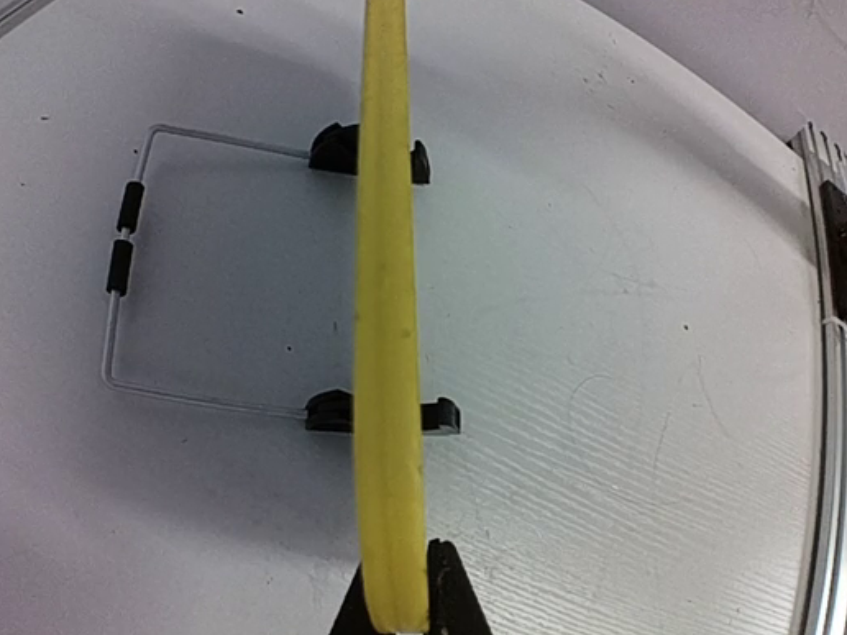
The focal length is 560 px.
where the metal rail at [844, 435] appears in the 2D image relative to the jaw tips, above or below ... Above
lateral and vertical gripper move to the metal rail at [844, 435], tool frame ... Right by 35.0 cm, then down by 18.1 cm
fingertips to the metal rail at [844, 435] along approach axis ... 20.1 cm
